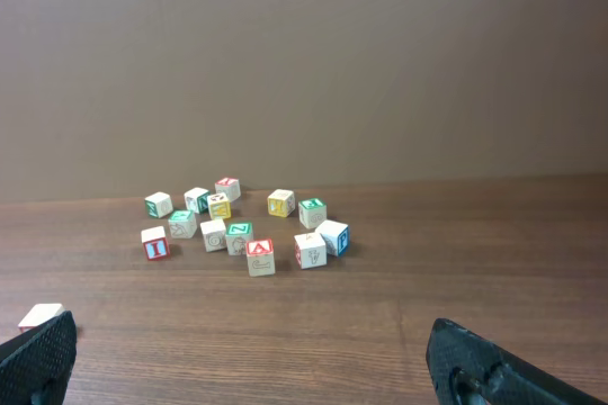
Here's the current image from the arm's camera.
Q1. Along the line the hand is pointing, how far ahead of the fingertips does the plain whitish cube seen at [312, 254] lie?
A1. roughly 0.283 m

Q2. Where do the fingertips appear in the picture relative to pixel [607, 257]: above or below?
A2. below

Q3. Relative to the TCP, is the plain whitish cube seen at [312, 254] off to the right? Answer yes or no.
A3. yes

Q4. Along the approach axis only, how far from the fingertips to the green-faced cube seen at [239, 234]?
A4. roughly 0.326 m

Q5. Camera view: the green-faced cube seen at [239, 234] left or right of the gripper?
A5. left

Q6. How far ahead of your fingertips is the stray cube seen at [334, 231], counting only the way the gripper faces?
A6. roughly 0.311 m

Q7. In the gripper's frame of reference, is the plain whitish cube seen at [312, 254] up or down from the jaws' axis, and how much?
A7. 0.157 m down

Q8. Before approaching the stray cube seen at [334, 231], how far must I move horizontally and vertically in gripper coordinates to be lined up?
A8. 0.097 m right, 0.142 m down

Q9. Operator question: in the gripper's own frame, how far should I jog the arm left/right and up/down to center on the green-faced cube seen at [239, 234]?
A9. 0.018 m left, 0.155 m down

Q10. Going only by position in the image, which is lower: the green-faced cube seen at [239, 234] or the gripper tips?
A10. the gripper tips

